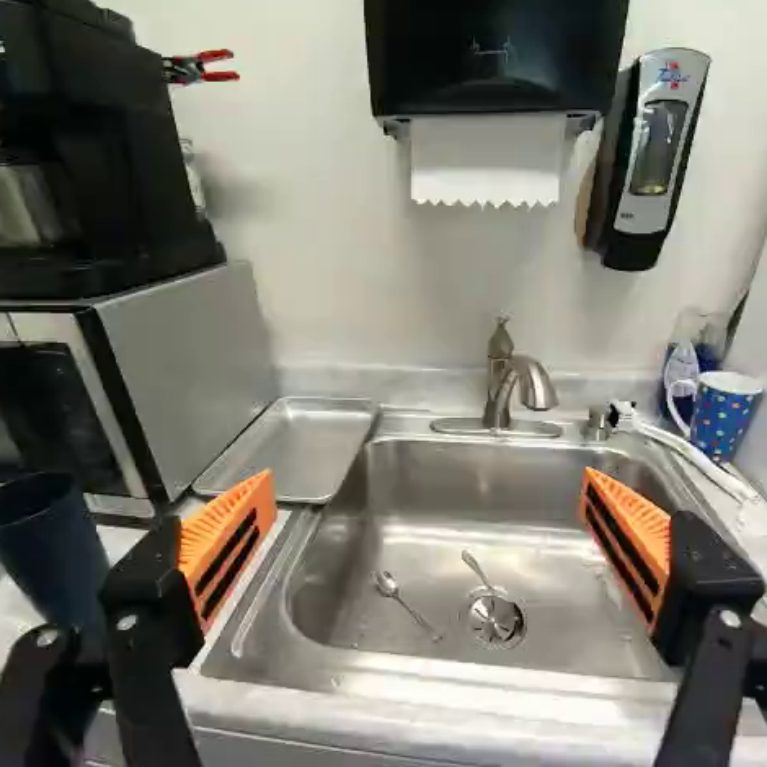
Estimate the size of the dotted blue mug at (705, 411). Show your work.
Real size ≈ 13.1 cm
Edges: (691, 441), (726, 371)
Apparent size = √((726 - 691)² + (441 - 371)²) = 78 px
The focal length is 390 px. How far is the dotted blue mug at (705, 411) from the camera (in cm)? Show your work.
Depth = focal length × real size / apparent size = 390 × 13.1 / 78 = 65.5 cm
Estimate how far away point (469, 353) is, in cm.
83.6
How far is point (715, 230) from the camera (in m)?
0.67
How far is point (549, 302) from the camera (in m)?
0.77
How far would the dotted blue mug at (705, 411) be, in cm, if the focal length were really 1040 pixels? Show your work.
Depth = focal length × real size / apparent size = 1040 × 13.1 / 78 = 174.7 cm
